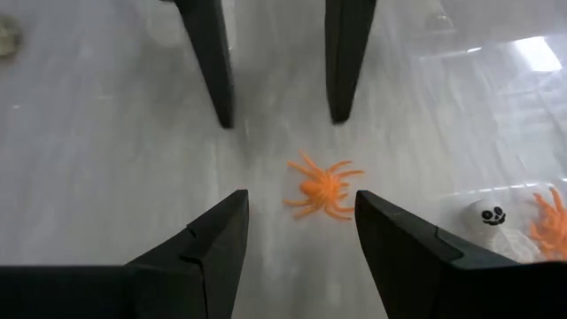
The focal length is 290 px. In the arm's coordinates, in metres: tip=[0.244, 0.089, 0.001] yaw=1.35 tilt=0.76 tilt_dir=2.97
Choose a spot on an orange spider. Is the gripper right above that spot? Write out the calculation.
Orange spider: pixel (322, 188)
Spot straight below the gripper: (309, 212)
Error right in the picture: about 0.006 m
Error up in the picture: about 0.011 m
Picture right, in the arm's axes = (cos(yaw), sin(yaw)) = (cos(1.35), sin(1.35)) = (0.219, 0.976)
Picture up, in the arm's axes = (-sin(yaw), cos(yaw)) = (-0.976, 0.219)
Move = error right * picture right + error up * picture up = 0.006 * (0.219, 0.976) + 0.011 * (-0.976, 0.219) = (-0.009, 0.008) m
Target = tip + move = (0.244, 0.089) + (-0.009, 0.008) = (0.235, 0.097) m
Distance to move = sqrt((-0.009)^2 + 0.008^2) = 0.012 m
Lined up (within 0.02 m)? 0.012 < 0.02, so yes
